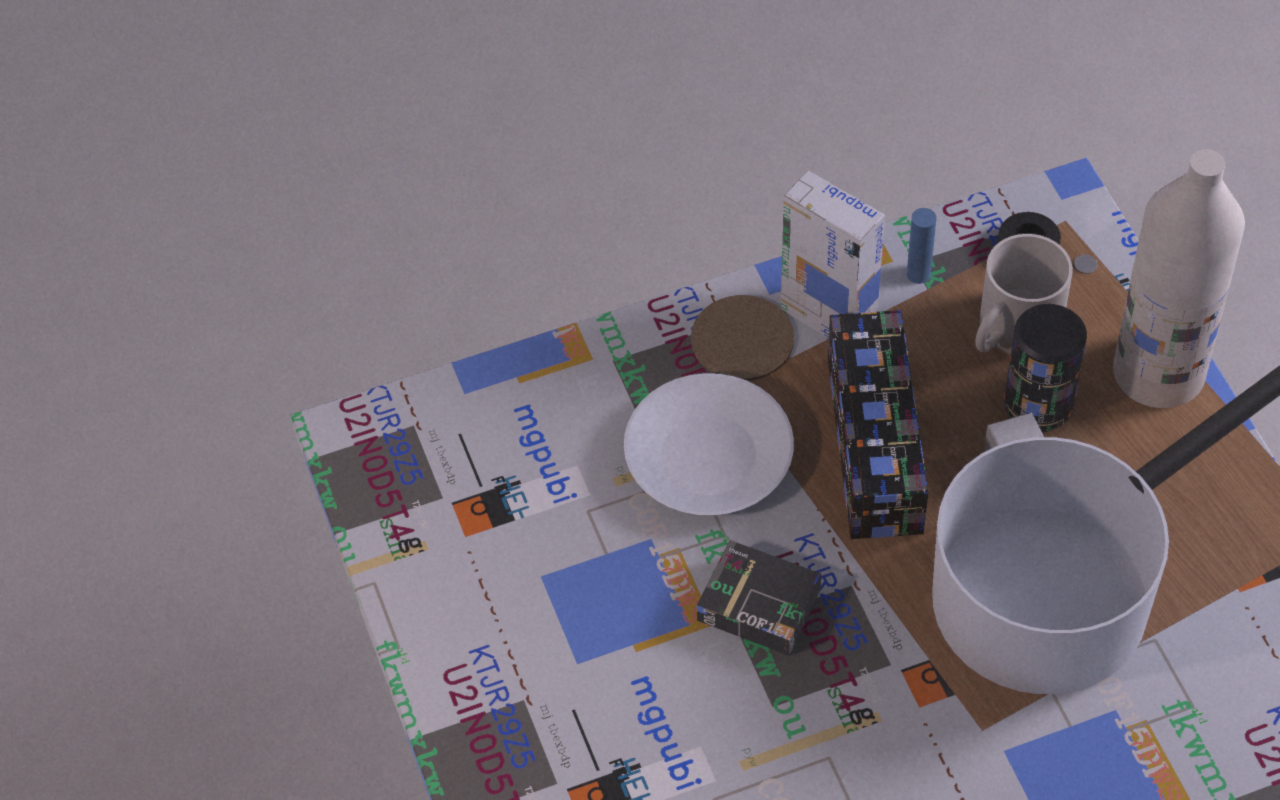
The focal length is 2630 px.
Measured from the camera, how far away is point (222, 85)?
3710 millimetres

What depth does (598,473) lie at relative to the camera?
247.0cm

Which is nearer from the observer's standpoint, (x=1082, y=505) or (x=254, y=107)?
(x=1082, y=505)

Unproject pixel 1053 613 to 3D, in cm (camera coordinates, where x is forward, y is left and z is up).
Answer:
(236.6, -37.2, -19.2)

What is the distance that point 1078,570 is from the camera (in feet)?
7.843

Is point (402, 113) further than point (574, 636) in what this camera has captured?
Yes

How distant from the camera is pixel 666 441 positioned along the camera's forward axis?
8.147 feet

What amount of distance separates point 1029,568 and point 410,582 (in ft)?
1.855

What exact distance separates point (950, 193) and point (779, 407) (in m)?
1.158

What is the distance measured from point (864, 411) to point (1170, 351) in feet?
0.942

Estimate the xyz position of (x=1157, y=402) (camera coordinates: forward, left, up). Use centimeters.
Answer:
(248.6, -48.9, -0.2)

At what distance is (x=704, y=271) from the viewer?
11.479ft

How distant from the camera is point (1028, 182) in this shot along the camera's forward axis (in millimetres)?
2653

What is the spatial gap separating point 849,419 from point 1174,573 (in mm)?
326

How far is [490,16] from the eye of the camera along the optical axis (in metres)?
3.769

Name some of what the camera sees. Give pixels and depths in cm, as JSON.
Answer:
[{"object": "mug", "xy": [1020, 285], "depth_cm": 256.8}]

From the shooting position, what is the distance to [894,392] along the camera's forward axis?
2.425m
